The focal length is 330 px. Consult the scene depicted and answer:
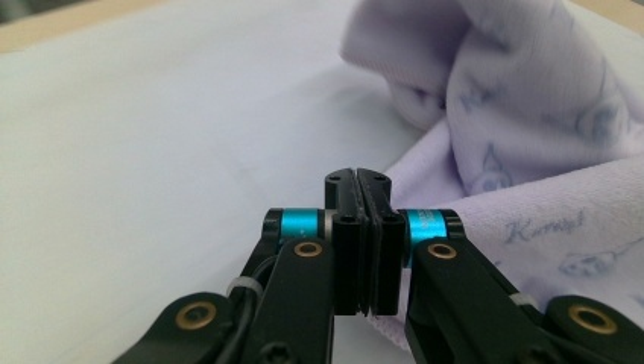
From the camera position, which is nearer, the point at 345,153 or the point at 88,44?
the point at 345,153

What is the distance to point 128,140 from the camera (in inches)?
7.18

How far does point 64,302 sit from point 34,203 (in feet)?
0.185

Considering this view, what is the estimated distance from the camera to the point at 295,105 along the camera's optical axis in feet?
0.667

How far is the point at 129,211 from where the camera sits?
0.522ft

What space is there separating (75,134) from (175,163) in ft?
0.205

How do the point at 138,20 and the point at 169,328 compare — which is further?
the point at 138,20

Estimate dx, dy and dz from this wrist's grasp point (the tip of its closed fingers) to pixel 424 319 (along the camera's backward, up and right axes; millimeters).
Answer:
(40, -23, 13)

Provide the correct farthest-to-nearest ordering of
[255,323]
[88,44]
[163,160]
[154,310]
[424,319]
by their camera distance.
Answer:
[88,44], [163,160], [154,310], [424,319], [255,323]

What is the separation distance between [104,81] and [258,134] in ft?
0.360

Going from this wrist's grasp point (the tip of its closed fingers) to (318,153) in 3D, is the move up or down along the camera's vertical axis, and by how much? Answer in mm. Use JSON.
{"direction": "up", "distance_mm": 23}

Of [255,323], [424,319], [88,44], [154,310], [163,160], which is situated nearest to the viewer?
[255,323]

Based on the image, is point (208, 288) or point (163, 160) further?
point (163, 160)

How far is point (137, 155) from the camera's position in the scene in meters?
0.177

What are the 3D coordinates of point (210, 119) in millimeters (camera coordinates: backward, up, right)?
(-194, 37, -66)

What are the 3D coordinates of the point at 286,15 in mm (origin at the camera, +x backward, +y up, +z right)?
(-256, 130, -28)

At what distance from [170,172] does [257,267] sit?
119 mm

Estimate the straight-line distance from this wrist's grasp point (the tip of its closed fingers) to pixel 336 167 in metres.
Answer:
0.068

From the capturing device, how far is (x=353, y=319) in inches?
5.35

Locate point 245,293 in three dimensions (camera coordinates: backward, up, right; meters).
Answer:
(-0.066, -0.022, -0.016)

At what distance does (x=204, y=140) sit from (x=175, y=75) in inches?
2.42

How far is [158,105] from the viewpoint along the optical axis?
0.198 m

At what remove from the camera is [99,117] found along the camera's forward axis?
7.50 inches

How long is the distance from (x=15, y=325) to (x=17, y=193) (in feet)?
0.219

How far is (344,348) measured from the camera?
13.1cm

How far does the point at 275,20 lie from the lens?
0.826ft

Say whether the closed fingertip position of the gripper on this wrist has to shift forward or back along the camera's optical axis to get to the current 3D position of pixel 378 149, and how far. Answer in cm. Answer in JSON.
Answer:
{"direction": "forward", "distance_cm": 7.4}
